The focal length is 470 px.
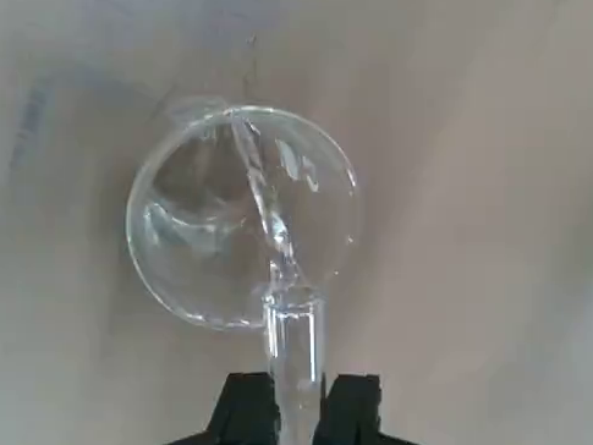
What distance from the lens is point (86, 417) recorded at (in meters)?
0.26

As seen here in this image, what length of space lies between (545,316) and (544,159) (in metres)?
0.13

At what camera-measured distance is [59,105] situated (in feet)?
0.71

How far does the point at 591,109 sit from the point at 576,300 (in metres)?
0.15

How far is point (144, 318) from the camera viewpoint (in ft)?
0.84

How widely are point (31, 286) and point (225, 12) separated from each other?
0.521ft

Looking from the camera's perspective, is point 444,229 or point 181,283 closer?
point 181,283

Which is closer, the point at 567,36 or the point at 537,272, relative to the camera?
the point at 567,36

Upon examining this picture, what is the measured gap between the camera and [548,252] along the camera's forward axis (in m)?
0.34

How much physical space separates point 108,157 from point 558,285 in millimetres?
326

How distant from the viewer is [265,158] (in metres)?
0.24

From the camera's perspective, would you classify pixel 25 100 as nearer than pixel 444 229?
Yes

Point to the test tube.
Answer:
(295,340)

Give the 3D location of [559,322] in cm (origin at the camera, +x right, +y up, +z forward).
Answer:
(21.4, -8.1, 36.5)

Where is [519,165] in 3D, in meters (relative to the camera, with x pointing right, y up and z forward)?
(0.147, 0.038, 0.303)

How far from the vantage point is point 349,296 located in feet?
0.96

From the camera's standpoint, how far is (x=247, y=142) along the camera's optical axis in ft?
0.79

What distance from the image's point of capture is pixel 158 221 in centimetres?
23.7
